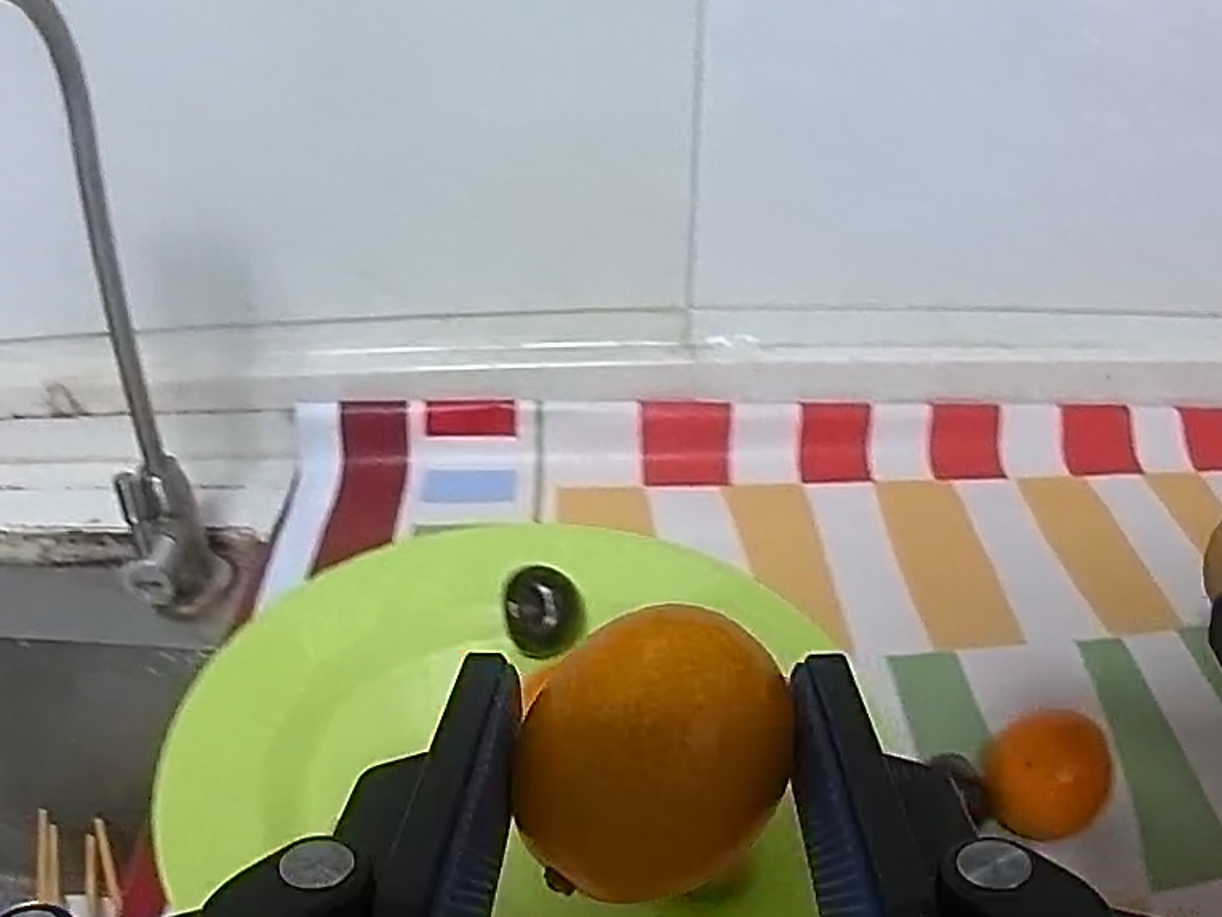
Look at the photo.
The width across the large orange at [650, 756] works out to 0.031 m.
Along the camera's viewing axis, the large orange at [650, 756] is 0.103 m out.
